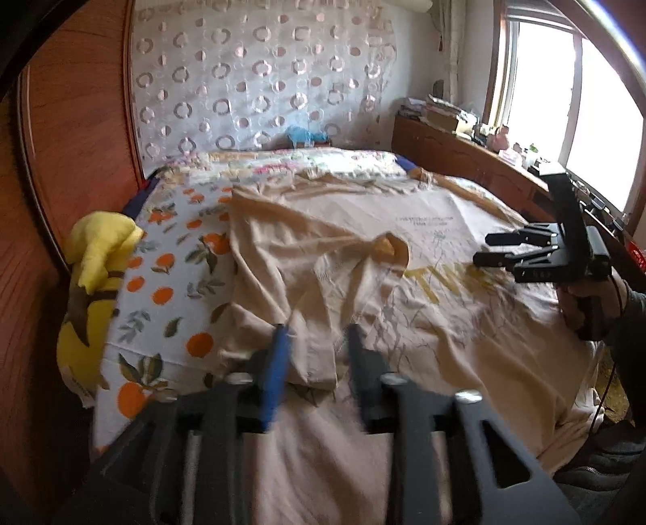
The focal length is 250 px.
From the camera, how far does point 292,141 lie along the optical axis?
1.747m

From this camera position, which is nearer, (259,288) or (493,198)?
(259,288)

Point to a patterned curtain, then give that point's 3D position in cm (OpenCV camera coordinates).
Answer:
[258,81], at (-44.0, -143.4, 144.5)

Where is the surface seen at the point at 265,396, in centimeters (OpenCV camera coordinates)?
(-1.6, 3.8, 6.9)

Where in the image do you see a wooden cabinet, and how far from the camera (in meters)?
(464, 161), 1.375 meters

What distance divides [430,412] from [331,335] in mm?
106

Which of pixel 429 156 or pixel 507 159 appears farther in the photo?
pixel 429 156

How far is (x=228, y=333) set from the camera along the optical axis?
0.539ft

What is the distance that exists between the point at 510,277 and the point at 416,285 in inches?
5.52

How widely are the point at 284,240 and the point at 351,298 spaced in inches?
3.31

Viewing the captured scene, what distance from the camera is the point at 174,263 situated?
0.698 ft

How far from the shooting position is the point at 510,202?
3.675ft

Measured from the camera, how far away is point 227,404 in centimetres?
6.3

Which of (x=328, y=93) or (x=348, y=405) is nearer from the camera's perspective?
(x=348, y=405)

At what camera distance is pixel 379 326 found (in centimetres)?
17.6

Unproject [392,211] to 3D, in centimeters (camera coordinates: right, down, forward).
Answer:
(10.0, -8.0, 31.6)

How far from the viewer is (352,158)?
131.0 centimetres

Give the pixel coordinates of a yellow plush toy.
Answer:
(93, 282)

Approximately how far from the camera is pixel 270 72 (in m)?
1.419

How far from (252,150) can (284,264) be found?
76.34 inches
